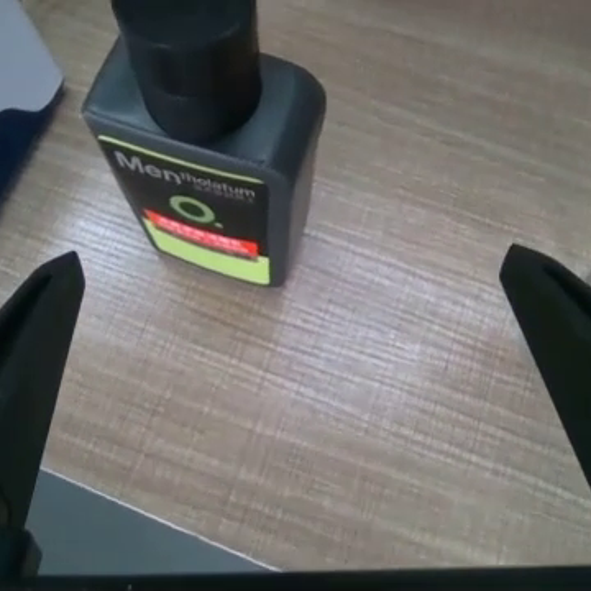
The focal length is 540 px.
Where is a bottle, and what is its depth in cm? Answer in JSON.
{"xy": [204, 109], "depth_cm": 12.2}
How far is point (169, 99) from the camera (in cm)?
12.1
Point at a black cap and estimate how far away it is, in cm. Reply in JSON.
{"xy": [189, 38], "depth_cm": 10.6}
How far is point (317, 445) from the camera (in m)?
0.204
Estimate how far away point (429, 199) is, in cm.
23.1
